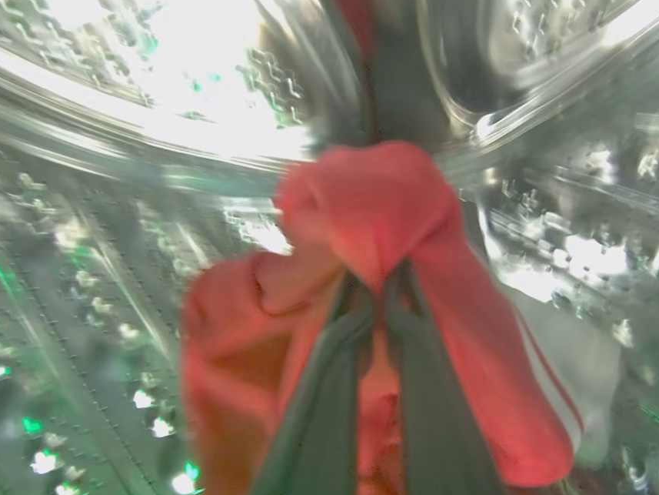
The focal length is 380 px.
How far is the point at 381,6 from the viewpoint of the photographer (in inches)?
8.01

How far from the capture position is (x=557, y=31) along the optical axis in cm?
20.2

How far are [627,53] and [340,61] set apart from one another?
17.3 cm

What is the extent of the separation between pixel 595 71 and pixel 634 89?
25 mm

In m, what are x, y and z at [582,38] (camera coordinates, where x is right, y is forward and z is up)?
(0.150, 0.202, 0.125)

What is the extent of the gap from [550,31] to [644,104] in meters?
0.071

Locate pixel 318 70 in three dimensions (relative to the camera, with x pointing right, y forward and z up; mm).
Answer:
(-7, 245, 113)

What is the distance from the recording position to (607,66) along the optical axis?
0.204 meters

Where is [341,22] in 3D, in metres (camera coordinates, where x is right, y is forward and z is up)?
(0.006, 0.215, 0.128)

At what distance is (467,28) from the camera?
209 mm

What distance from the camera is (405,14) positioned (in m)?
0.206

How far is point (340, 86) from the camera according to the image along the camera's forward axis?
25.2cm

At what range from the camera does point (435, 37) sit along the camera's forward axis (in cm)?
21.6

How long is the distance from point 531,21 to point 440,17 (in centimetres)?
5.4

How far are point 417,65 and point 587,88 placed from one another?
0.109 meters

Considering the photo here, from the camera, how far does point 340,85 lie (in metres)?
0.251

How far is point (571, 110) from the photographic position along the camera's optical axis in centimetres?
22.5
